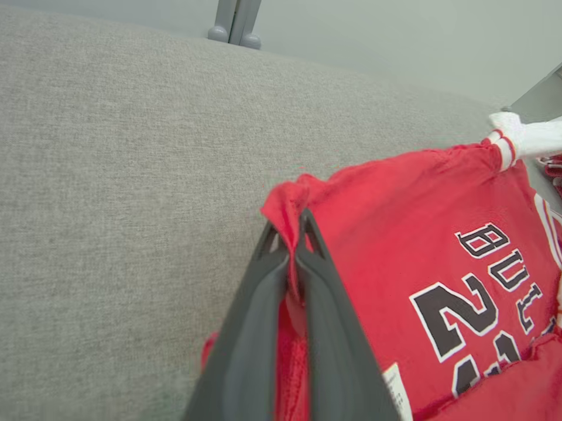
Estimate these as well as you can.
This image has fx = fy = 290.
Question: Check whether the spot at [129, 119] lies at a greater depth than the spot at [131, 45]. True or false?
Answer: false

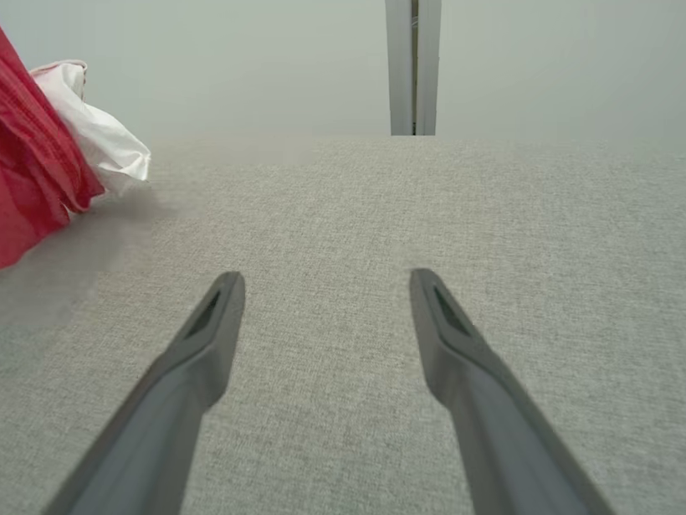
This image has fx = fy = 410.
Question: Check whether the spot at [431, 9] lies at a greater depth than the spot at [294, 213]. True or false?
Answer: true

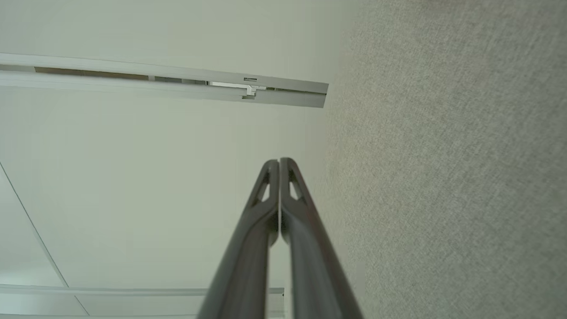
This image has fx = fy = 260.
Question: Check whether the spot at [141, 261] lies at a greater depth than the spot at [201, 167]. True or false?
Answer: true

